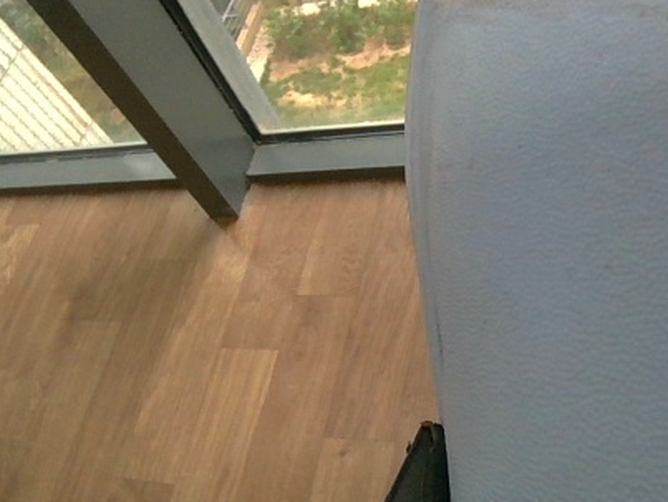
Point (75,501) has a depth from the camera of 0.99 m.
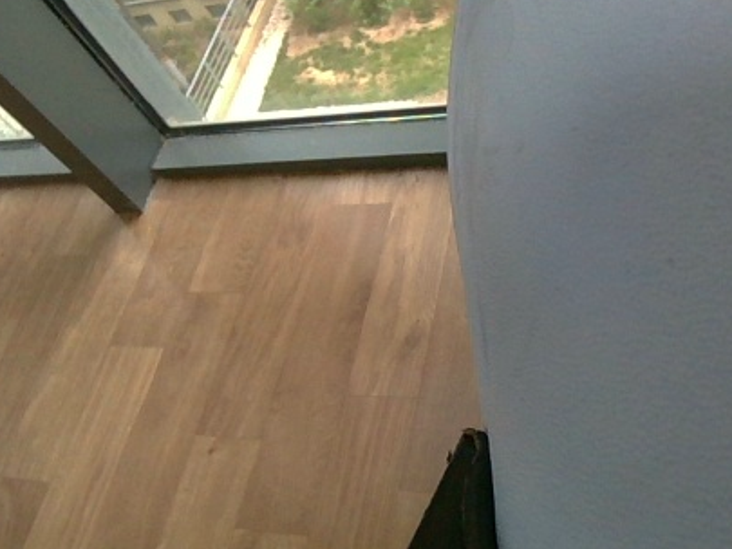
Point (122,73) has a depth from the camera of 1.17 m.
